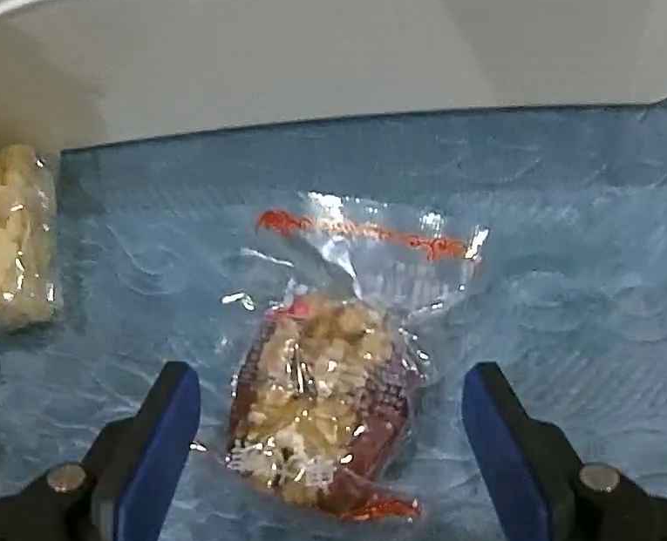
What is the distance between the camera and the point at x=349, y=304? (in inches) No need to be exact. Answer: 5 inches
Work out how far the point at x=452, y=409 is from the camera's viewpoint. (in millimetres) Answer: 138 millimetres
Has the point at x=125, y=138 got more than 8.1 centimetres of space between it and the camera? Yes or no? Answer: yes
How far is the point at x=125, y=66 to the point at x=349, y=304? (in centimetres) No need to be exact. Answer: 9 centimetres
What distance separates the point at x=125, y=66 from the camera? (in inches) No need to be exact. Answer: 5 inches
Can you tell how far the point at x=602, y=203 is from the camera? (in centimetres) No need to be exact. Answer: 15 centimetres
